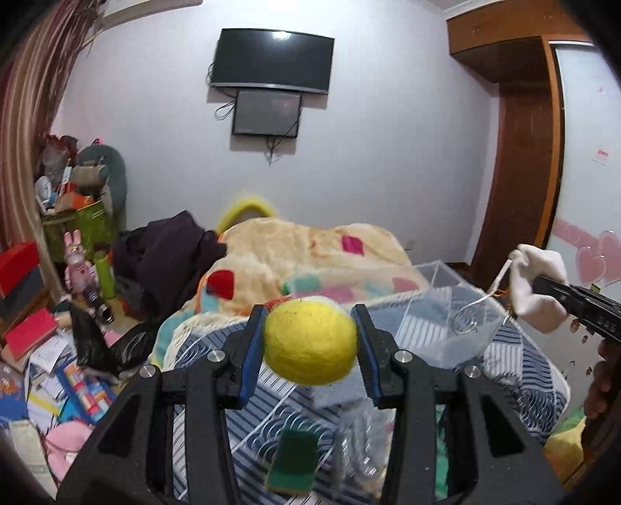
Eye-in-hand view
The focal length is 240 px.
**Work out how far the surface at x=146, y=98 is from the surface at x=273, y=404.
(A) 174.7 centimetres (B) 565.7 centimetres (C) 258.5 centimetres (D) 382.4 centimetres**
A

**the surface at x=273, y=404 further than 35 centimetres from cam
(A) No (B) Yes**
A

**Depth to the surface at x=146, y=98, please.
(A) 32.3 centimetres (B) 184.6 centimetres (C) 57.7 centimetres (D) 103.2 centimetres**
D

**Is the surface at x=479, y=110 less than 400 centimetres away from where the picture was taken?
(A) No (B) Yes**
B

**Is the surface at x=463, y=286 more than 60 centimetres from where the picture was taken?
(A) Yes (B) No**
B

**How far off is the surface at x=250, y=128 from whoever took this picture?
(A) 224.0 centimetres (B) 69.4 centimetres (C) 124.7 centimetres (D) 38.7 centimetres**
C

